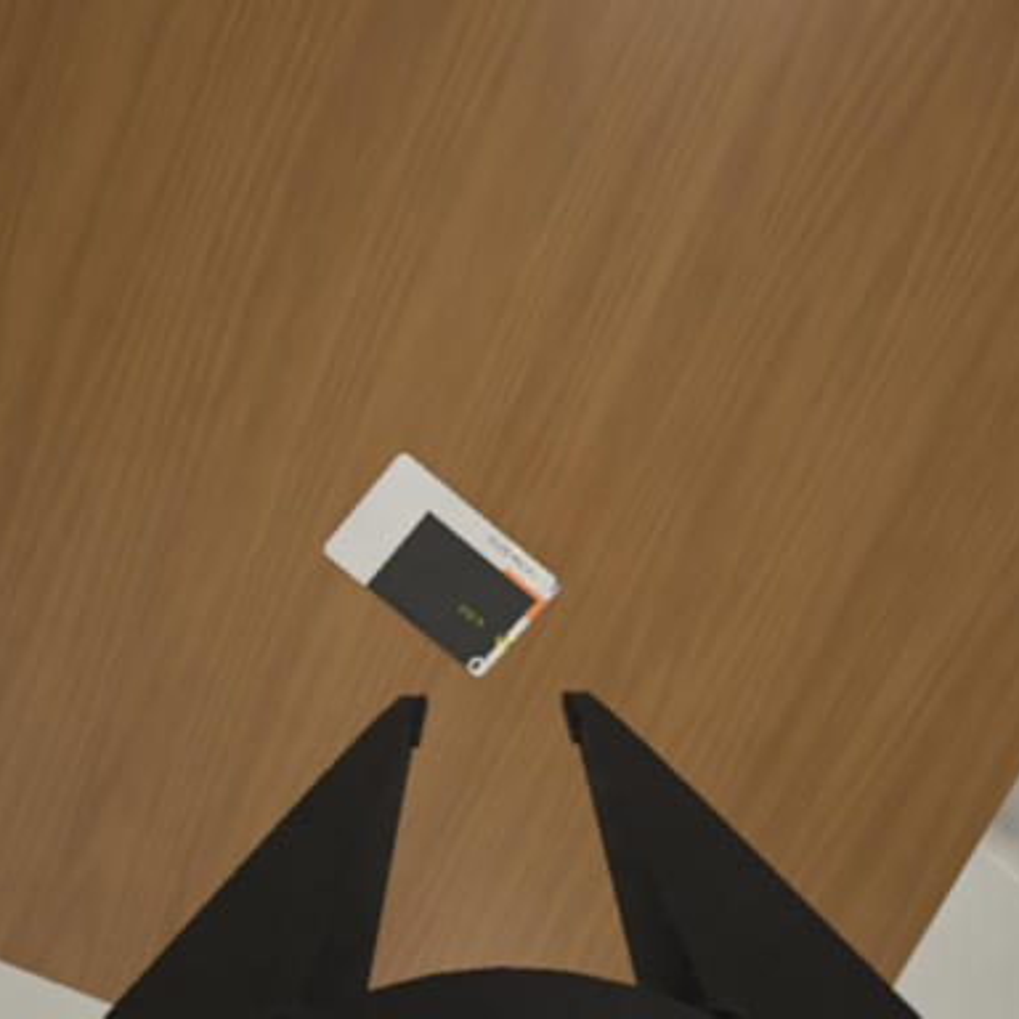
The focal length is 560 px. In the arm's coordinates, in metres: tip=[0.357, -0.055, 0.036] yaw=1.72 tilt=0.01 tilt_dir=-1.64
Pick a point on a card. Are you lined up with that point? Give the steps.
Card: at (441, 566)
Spot straight below the gripper: (493, 602)
Error right in the picture ≈ -0.021 m
Error up in the picture ≈ 0.015 m
Picture right, in the arm's axes = (cos(yaw), sin(yaw)) = (cos(1.72), sin(1.72)) = (-0.149, 0.989)
Picture up, in the arm's axes = (-sin(yaw), cos(yaw)) = (-0.989, -0.149)
Move = error right × picture right + error up × picture up = -0.021 × (-0.149, 0.989) + 0.015 × (-0.989, -0.149) = (-0.012, -0.023) m
New position = tip + move = (0.357, -0.055) + (-0.012, -0.023) = (0.345, -0.078) m
Distance to move = √((-0.012)² + (-0.023)²) = 0.026 m
Lined up (within 0.02 m)? 0.026 ≥ 0.02, so no
